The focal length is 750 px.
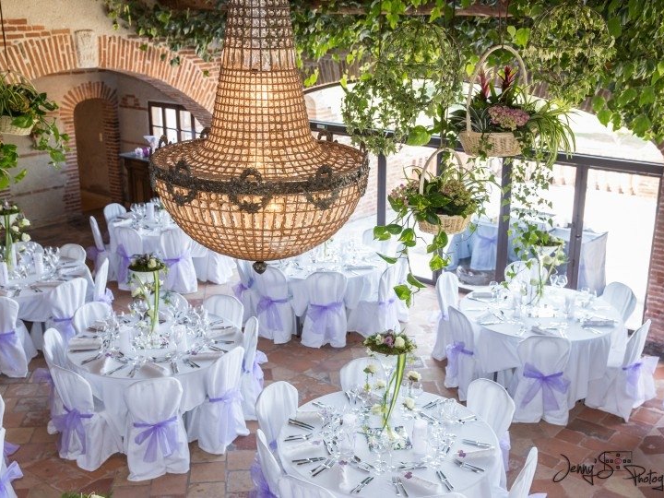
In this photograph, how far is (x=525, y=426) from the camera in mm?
6805

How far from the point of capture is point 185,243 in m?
9.77

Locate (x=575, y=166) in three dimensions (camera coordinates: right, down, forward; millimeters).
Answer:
(2822, -959, 8672)

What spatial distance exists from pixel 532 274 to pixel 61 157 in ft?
16.3

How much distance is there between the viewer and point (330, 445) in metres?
4.90

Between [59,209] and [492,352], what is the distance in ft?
28.8

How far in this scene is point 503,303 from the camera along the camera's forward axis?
749 cm

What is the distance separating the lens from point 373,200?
1143 centimetres

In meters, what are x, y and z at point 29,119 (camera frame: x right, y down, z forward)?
(-2.04, -0.87, 5.02)

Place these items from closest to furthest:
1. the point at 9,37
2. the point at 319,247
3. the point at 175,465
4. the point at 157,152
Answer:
the point at 157,152 < the point at 175,465 < the point at 9,37 < the point at 319,247

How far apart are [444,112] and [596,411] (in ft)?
13.3

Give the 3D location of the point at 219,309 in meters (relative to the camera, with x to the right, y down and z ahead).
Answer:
(-1.10, 0.59, 7.32)

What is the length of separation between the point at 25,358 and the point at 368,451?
4364 millimetres

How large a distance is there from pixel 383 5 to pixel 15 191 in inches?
349

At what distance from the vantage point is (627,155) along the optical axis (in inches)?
321

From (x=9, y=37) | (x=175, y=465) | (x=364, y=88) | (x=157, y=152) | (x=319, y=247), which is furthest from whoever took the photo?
(x=319, y=247)

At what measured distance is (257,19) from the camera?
2.08 m

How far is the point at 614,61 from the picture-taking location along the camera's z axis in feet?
16.7

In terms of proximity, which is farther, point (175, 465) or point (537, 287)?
point (537, 287)

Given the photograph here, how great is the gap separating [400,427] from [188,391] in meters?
1.89

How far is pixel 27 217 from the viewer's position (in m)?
12.5

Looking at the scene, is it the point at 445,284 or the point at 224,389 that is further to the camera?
the point at 445,284
